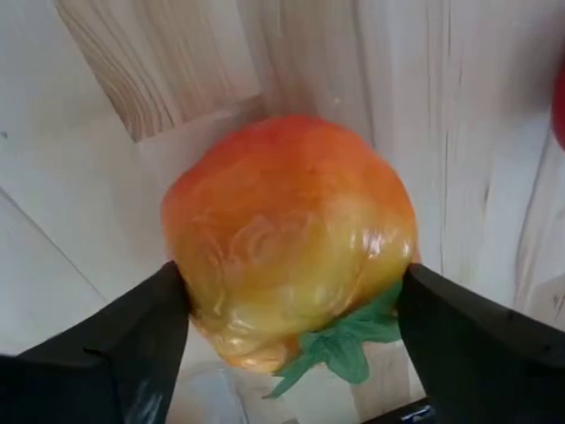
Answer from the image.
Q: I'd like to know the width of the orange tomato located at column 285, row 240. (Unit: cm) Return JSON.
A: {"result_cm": 6.0}
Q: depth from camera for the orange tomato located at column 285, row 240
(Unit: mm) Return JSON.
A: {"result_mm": 87}
